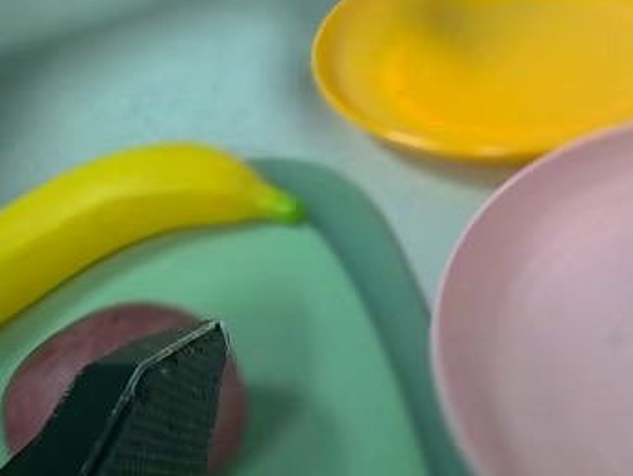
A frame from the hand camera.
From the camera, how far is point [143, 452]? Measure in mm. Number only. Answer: 74
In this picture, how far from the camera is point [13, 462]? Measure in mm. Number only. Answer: 67
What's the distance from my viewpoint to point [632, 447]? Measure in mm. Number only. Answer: 192
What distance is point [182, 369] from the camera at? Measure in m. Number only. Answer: 0.086
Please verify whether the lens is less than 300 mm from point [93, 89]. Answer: No
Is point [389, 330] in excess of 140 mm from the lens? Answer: Yes
